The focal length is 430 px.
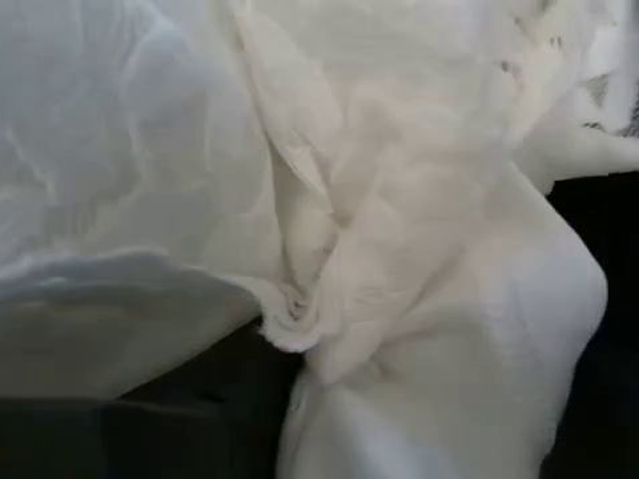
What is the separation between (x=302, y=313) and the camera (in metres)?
0.091

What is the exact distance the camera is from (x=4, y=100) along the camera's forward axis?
0.106m

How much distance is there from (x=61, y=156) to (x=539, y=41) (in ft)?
0.381

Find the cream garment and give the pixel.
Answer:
[433, 266]

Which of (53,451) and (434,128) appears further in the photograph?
(434,128)

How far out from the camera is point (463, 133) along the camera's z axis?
0.097 meters

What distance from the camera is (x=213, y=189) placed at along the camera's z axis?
0.105 meters

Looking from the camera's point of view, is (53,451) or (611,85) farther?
(611,85)

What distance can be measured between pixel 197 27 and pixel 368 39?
39mm

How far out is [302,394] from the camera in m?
0.086

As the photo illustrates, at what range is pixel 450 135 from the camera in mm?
97

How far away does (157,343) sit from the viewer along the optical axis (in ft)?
0.338

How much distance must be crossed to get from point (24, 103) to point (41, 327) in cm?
5.2

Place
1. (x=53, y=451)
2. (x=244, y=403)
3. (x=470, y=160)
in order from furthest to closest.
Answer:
(x=470, y=160)
(x=244, y=403)
(x=53, y=451)

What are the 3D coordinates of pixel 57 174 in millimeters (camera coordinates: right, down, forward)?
(-61, -15, 107)

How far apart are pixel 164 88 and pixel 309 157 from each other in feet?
0.121

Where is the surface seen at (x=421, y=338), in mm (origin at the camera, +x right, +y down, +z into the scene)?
(21, 20, 85)

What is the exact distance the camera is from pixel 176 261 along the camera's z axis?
0.333 ft
